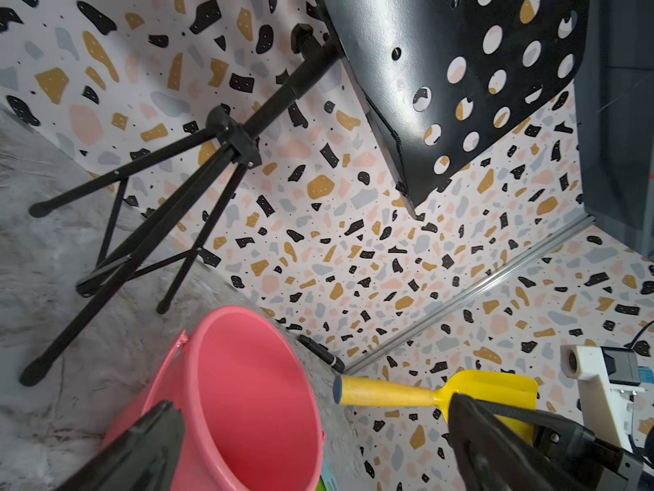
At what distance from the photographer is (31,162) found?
0.41 m

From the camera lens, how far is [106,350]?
0.35m

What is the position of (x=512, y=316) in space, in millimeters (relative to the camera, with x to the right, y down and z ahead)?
(567, 207, 860)

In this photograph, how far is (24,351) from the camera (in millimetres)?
276

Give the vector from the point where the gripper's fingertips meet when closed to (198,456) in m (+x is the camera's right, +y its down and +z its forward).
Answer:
(-0.094, 0.096, 0.107)

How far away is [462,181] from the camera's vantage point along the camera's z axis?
75.2cm

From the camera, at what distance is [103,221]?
45.7 centimetres

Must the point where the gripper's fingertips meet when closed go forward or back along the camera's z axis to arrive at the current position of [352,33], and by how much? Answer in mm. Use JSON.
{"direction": "forward", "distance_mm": 148}

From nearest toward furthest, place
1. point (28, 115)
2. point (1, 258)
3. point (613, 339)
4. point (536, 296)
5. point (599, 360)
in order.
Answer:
point (599, 360) < point (1, 258) < point (28, 115) < point (613, 339) < point (536, 296)

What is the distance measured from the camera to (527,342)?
800 millimetres

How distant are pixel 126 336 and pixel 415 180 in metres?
0.45

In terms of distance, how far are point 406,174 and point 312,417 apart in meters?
0.31

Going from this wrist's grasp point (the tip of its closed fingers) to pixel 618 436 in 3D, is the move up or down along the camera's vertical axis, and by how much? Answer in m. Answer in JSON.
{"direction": "down", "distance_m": 0.097}

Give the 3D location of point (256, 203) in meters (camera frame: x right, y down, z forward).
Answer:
(-0.165, -0.090, 0.637)

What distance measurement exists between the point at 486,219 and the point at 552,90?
1.793 feet

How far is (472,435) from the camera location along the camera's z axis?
0.08m

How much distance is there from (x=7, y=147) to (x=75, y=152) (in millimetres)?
107

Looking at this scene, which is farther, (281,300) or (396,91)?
(281,300)

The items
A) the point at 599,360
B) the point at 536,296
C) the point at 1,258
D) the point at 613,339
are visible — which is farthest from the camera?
the point at 536,296

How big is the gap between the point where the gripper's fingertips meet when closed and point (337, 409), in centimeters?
81.5

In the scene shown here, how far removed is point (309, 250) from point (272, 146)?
0.27 meters

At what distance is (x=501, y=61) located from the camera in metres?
0.31

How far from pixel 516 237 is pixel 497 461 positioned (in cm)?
100.6

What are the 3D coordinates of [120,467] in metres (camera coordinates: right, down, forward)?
(-0.050, 0.050, 0.063)

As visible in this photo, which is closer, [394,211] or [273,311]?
[394,211]

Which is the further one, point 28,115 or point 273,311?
point 273,311

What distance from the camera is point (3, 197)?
0.34 metres
